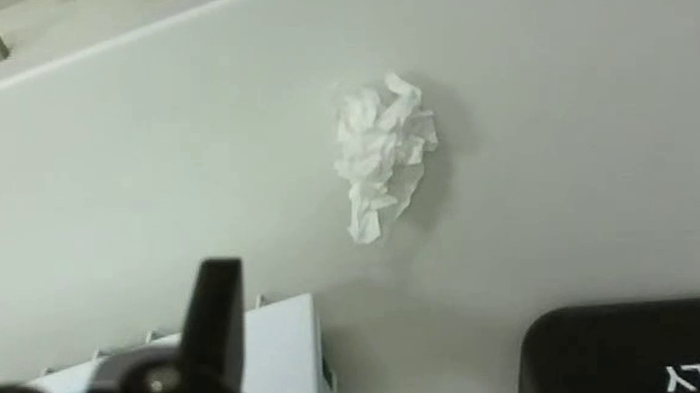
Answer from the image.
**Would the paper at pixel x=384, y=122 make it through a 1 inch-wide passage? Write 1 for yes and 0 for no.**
0

